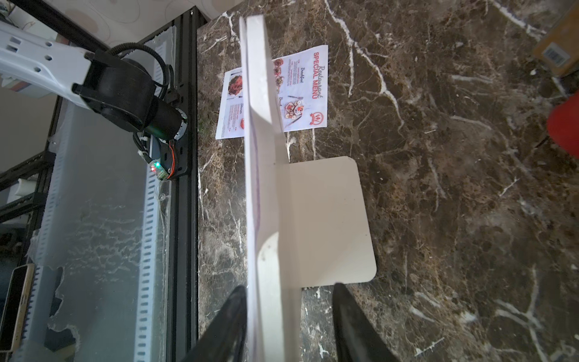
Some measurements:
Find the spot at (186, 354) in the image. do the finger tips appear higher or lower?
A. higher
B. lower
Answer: A. higher
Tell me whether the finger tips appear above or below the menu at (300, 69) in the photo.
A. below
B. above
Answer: A. below
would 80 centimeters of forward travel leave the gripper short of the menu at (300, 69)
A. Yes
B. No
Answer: B. No
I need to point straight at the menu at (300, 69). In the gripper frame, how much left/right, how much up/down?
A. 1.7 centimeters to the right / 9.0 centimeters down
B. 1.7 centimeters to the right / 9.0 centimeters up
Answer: B. 1.7 centimeters to the right / 9.0 centimeters up
